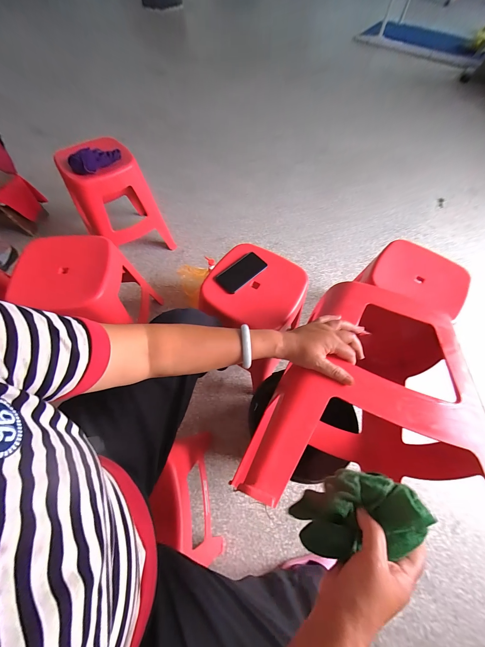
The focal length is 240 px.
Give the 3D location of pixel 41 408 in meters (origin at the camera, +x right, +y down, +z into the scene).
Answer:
(-0.194, 0.082, 0.233)

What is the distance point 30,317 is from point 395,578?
47.0 cm

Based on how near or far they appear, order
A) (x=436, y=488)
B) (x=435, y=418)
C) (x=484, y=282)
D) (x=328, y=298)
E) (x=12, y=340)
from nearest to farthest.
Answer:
1. (x=12, y=340)
2. (x=435, y=418)
3. (x=328, y=298)
4. (x=436, y=488)
5. (x=484, y=282)

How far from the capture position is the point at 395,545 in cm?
28.4

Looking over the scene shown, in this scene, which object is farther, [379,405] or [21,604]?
[379,405]

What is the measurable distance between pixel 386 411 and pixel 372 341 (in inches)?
12.77

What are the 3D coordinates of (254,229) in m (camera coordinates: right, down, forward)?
(0.071, -0.575, 1.500)

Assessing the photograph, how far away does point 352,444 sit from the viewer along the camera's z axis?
64.8 cm

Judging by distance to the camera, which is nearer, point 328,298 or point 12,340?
point 12,340

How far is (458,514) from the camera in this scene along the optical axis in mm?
873

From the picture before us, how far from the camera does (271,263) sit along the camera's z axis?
78.3cm

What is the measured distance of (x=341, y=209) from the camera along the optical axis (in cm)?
155.6

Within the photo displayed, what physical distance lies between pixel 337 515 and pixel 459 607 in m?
0.97

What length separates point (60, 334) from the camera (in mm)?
250

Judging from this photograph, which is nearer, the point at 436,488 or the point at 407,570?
the point at 407,570

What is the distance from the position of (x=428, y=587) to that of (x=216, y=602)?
0.85 metres

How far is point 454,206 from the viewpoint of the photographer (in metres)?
1.56

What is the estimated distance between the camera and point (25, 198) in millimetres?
1326

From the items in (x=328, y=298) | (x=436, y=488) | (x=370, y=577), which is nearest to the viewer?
(x=370, y=577)

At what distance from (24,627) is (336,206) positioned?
185.2cm

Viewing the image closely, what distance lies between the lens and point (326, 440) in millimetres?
641

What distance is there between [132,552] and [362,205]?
1859 millimetres

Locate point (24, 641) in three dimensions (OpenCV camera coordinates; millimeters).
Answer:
(-133, 193, 146)
